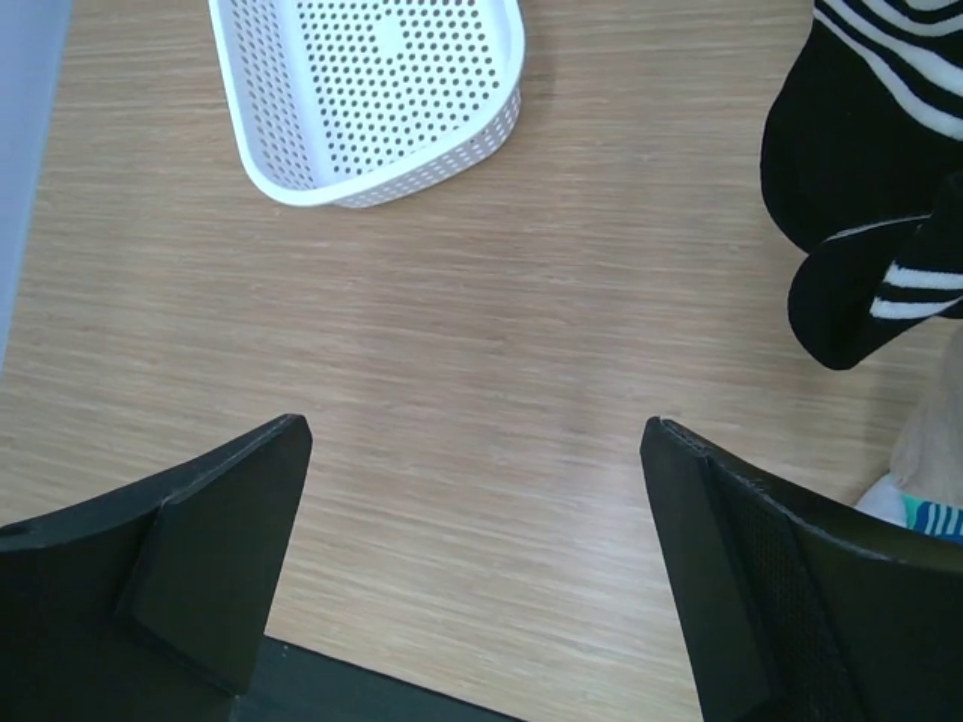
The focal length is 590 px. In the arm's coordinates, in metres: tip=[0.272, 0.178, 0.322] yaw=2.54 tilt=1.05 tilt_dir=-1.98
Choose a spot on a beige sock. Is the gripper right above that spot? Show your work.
Beige sock: at (927, 452)
Where the gripper would land: (615, 441)
Offset right in the image ~ 0.155 m
Offset up in the image ~ -0.006 m
Image right, in the arm's axes = (cos(yaw), sin(yaw)) = (cos(2.54), sin(2.54)) = (-0.824, 0.566)
Image up, in the arm's axes = (-sin(yaw), cos(yaw)) = (-0.566, -0.824)
Move = offset right * image right + offset up * image up = 0.155 * (-0.824, 0.566) + (-0.006) * (-0.566, -0.824) = (-0.124, 0.093) m
New position = tip + move = (0.272, 0.178) + (-0.124, 0.093) = (0.148, 0.271) m
Length of the move = sqrt((-0.124)**2 + 0.093**2) = 0.155 m
Lined up (within 0.02 m)? 0.155 >= 0.02, so no
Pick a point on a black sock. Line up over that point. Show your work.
Black sock: at (864, 127)
Where the gripper would land: (615, 441)
Offset right in the image ~ 0.111 m
Offset up in the image ~ 0.099 m
Image right, in the arm's axes = (cos(yaw), sin(yaw)) = (cos(2.54), sin(2.54)) = (-0.824, 0.566)
Image up, in the arm's axes = (-sin(yaw), cos(yaw)) = (-0.566, -0.824)
Move = offset right * image right + offset up * image up = 0.111 * (-0.824, 0.566) + 0.099 * (-0.566, -0.824) = (-0.147, -0.019) m
New position = tip + move = (0.272, 0.178) + (-0.147, -0.019) = (0.125, 0.159) m
Length of the move = sqrt((-0.147)**2 + (-0.019)**2) = 0.148 m
Lined up already (within 0.02 m)? 0.148 >= 0.02, so no
